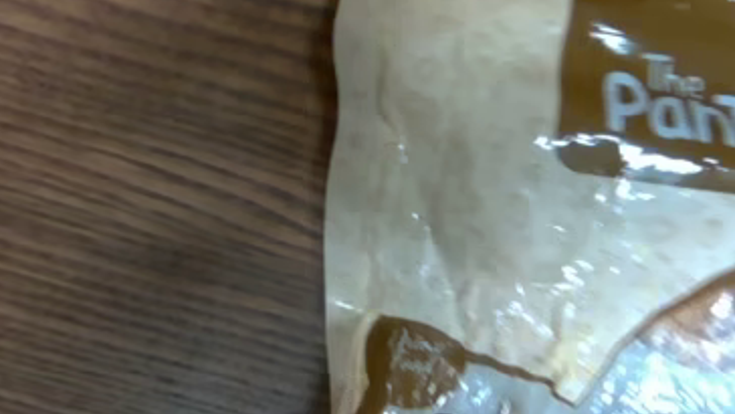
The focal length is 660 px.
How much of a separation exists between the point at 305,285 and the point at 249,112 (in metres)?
0.042

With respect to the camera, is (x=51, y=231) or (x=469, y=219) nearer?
(x=469, y=219)

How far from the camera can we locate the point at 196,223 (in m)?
0.154

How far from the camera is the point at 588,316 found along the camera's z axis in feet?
0.422

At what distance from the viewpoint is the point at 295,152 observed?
151 mm

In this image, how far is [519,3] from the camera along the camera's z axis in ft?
0.417

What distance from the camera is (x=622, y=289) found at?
127 mm

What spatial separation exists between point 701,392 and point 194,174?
0.394ft

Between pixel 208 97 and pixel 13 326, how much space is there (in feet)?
0.243

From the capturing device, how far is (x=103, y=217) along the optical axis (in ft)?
0.506

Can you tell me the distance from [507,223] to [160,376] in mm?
93

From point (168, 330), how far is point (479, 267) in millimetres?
77

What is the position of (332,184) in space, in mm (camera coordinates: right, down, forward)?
(-8, -5, 143)

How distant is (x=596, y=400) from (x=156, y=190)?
0.108 meters

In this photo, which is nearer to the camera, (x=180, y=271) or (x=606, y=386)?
(x=606, y=386)

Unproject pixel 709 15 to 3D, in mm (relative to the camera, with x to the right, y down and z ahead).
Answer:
(67, -38, 128)

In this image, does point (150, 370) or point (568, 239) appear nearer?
point (568, 239)

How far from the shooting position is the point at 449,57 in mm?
126

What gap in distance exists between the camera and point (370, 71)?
0.131 meters

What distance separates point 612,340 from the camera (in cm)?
13.1

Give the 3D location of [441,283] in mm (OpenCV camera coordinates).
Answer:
(15, 16, 134)
